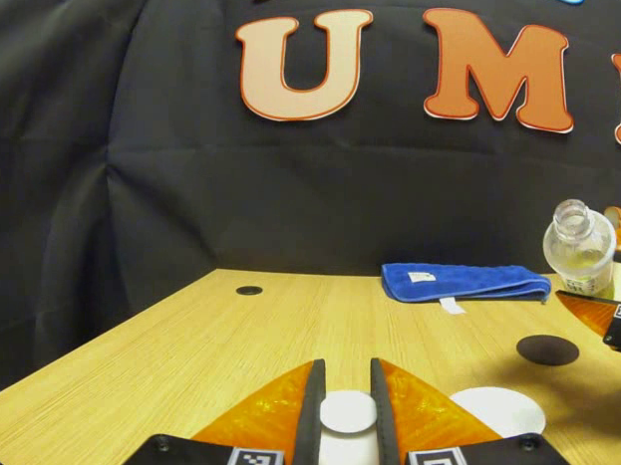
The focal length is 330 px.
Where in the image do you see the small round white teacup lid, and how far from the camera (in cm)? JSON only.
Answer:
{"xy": [347, 423], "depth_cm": 9.5}

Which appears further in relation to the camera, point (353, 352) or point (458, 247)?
point (458, 247)

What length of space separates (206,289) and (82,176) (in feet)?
1.42

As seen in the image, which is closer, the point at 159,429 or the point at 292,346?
the point at 159,429

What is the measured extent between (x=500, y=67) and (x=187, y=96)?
0.76 meters

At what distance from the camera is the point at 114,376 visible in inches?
12.21

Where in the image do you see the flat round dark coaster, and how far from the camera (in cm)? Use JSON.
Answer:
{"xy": [547, 349], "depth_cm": 35.0}

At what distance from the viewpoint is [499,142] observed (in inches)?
24.07

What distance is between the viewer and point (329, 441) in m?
0.09

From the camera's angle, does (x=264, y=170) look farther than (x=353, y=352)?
Yes

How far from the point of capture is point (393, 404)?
102 mm

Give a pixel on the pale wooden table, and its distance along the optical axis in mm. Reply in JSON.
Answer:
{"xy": [184, 344], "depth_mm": 440}

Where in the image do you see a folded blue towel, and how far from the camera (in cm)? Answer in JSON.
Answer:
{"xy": [464, 281], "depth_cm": 64.2}

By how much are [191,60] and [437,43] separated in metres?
0.60

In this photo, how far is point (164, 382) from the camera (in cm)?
32.3

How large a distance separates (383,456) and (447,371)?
0.35 meters

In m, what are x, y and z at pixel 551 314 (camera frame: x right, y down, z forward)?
(0.462, 0.184, 0.470)

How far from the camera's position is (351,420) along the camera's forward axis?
9.7 cm

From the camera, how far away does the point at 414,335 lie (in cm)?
47.4

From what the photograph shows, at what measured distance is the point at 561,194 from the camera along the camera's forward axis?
594 millimetres

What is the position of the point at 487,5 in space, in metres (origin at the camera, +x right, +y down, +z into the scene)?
(0.416, -0.647, 0.500)
